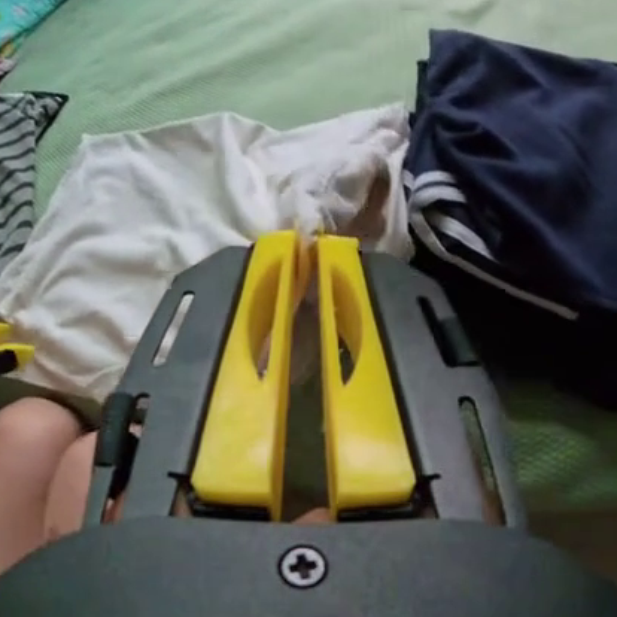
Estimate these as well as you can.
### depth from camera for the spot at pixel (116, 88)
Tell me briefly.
The depth is 27.6 inches.

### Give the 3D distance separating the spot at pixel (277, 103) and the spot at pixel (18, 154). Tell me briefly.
The distance is about 19.8 inches.

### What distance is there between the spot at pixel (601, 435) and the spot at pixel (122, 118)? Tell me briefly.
Just about 32.6 inches.

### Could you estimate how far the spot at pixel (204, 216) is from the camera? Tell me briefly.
20.1 inches or so.

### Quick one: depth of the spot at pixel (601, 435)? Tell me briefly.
Around 13.0 inches.

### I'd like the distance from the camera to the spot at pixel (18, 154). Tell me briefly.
24.9 inches, roughly.

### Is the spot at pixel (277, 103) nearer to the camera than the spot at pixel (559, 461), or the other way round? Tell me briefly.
Should be the spot at pixel (559, 461).

